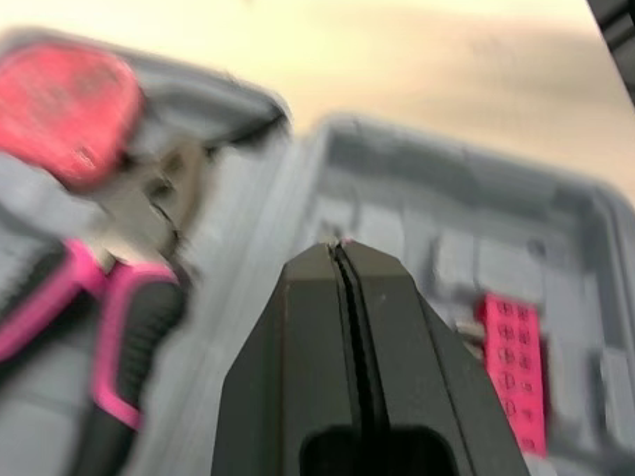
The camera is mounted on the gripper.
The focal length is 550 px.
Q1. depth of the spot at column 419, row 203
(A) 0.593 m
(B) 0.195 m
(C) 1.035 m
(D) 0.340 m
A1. B

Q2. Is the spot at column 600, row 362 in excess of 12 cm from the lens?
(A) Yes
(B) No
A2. A

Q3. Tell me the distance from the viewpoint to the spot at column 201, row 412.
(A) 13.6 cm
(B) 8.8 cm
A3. A

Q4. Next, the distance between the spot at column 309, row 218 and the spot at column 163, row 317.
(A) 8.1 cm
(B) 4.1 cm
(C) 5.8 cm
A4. C

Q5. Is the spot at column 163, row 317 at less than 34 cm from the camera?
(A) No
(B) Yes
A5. B

